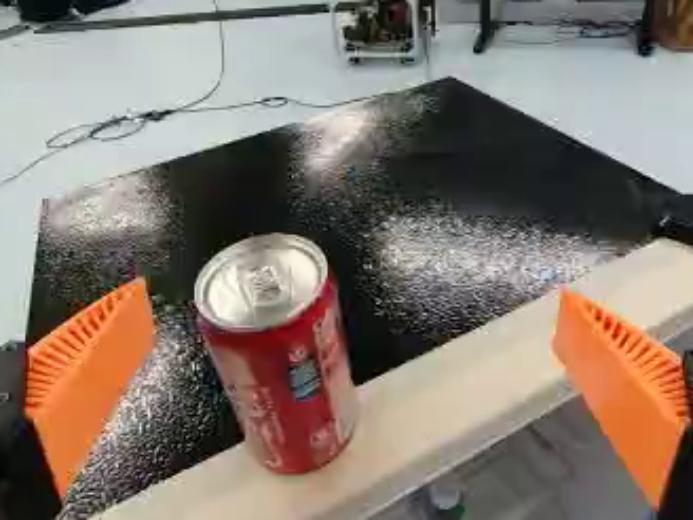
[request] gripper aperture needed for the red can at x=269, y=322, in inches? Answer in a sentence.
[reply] The red can at x=269, y=322 is roughly 2 inches across.
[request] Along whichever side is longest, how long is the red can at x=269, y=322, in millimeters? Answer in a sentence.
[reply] The longest side of the red can at x=269, y=322 is approximately 111 millimeters.
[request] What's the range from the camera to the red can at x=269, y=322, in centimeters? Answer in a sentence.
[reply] From where the picture was taken, the red can at x=269, y=322 is about 19 centimeters away.
